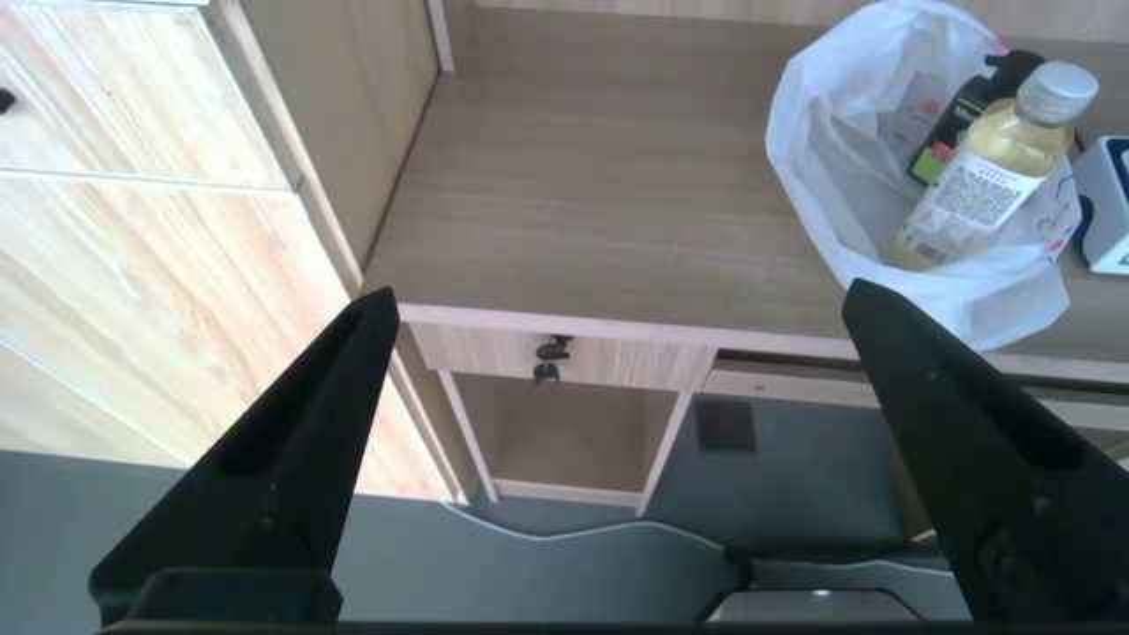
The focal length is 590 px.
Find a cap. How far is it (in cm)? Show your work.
Position in the image: (1055, 94)
Edge pixels: (1035, 70), (1078, 114)
Apparent size = sqrt((1078 - 1035)^2 + (114 - 70)^2) = 62 px
True size ≈ 3.9 cm
Distance from the camera = focal length * true size / apparent size = 590 * 3.9 / 62 = 37.1 cm
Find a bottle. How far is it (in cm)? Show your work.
Position in the image: (1009, 152)
Edge pixels: (963, 141), (1026, 197)
Apparent size = sqrt((1026 - 963)^2 + (197 - 141)^2) = 84 px
True size ≈ 6.0 cm
Distance from the camera = focal length * true size / apparent size = 590 * 6.0 / 84 = 42.1 cm
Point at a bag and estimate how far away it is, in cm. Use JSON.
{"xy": [868, 87], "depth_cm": 60.0}
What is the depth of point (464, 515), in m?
1.084
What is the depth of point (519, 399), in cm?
109.7
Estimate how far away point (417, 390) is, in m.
0.682
